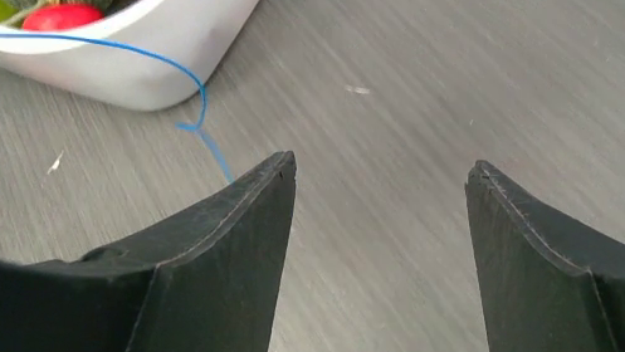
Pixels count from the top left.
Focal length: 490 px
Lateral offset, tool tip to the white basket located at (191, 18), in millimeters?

In the left-right direction, the white basket located at (191, 18) is displaced from the claw by 165 millimeters to the left.

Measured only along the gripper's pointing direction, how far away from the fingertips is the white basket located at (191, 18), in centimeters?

To be level with the white basket located at (191, 18), the gripper must still advance 24 centimeters.

